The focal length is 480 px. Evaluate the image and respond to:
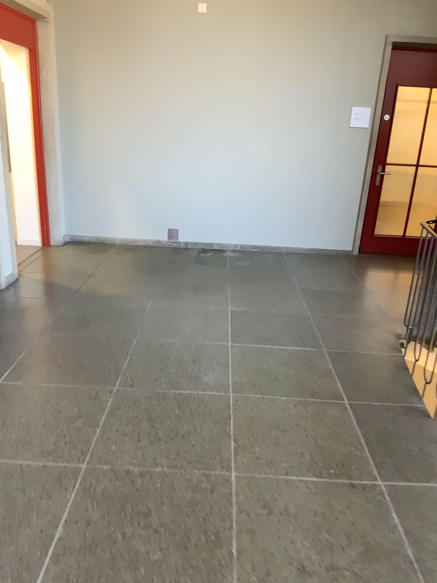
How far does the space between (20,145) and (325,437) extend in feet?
12.7

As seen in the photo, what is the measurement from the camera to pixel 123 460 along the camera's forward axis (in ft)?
7.46

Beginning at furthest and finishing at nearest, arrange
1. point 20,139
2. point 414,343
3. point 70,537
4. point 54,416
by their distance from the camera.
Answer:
point 20,139 → point 414,343 → point 54,416 → point 70,537

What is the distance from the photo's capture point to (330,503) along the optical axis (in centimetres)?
210

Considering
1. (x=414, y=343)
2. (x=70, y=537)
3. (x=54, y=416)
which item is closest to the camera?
(x=70, y=537)

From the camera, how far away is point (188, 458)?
2.32 m

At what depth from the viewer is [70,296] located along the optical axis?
418 cm

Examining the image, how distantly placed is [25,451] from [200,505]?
2.88ft

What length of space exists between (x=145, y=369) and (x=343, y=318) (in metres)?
1.82

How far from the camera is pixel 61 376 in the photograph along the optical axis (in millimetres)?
2959

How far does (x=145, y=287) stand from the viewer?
4520 millimetres

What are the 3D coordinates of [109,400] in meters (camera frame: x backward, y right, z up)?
(-2.73, -0.61, -0.65)

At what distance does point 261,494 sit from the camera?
2.13m

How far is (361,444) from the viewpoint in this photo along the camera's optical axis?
2.50 meters

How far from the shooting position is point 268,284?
4.76m

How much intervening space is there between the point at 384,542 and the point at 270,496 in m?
0.48

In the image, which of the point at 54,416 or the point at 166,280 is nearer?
the point at 54,416

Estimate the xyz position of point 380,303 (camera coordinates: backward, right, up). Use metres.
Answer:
(-4.47, 1.50, -0.16)

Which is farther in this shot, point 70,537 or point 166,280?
point 166,280

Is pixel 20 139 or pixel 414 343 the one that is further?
pixel 20 139

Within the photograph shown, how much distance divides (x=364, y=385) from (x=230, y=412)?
93cm

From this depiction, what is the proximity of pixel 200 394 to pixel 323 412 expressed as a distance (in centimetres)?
71

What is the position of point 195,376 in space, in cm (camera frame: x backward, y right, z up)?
(-305, -14, -57)
